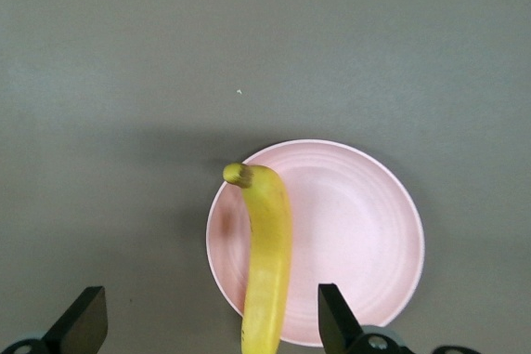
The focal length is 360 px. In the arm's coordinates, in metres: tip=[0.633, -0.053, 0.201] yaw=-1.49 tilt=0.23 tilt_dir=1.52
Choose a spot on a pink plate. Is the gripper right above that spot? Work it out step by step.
Pink plate: at (358, 232)
Spot straight below the gripper: (262, 214)
Error right in the picture ≈ 0.085 m
Error up in the picture ≈ -0.025 m
Picture right, in the arm's axes = (cos(yaw), sin(yaw)) = (cos(-1.49), sin(-1.49)) = (0.081, -0.997)
Picture up, in the arm's axes = (-sin(yaw), cos(yaw)) = (0.997, 0.081)
Move = error right · picture right + error up · picture up = 0.085 · (0.081, -0.997) + (-0.025) · (0.997, 0.081) = (-0.018, -0.087) m
Target = tip + move = (0.633, -0.053) + (-0.018, -0.087) = (0.615, -0.140) m
Distance to move = √((-0.018)² + (-0.087)²) = 0.089 m
Lined up (within 0.02 m)? 0.089 ≥ 0.02, so no
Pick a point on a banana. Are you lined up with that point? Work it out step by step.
Banana: at (262, 184)
Spot straight below the gripper: (262, 214)
Error right in the picture ≈ 0.000 m
Error up in the picture ≈ 0.026 m
Picture right, in the arm's axes = (cos(yaw), sin(yaw)) = (cos(-1.49), sin(-1.49)) = (0.081, -0.997)
Picture up, in the arm's axes = (-sin(yaw), cos(yaw)) = (0.997, 0.081)
Move = error right · picture right + error up · picture up = 0.000 · (0.081, -0.997) + 0.026 · (0.997, 0.081) = (0.026, 0.002) m
Target = tip + move = (0.633, -0.053) + (0.026, 0.002) = (0.659, -0.051) m
Distance to move = √(0.026² + 0.002²) = 0.026 m
Lined up (within 0.02 m)? 0.026 ≥ 0.02, so no
